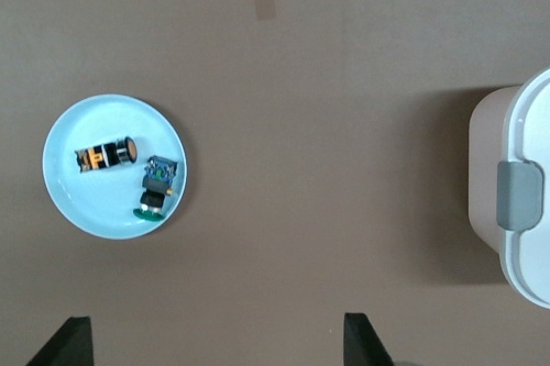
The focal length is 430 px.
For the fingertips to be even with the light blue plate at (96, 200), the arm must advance 399 millimetres.
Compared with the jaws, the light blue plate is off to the left.
